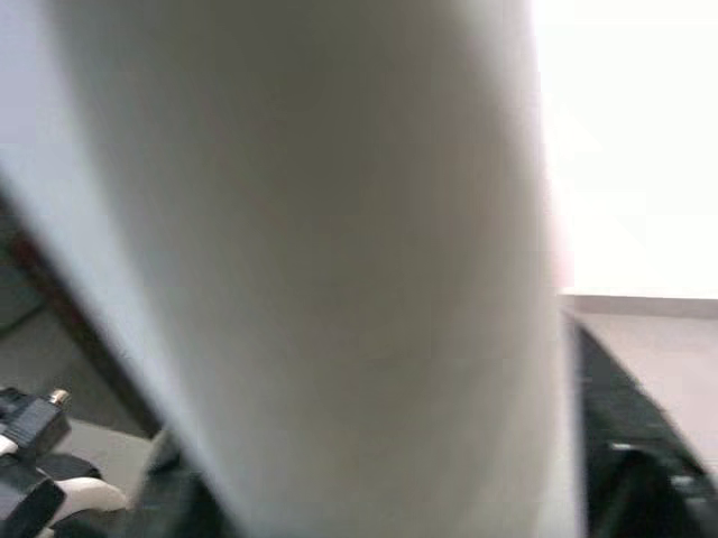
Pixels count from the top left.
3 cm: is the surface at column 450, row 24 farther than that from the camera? yes
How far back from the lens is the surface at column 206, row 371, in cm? 6.1
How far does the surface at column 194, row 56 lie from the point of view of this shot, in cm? 4.6
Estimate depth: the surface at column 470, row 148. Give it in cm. 5.4
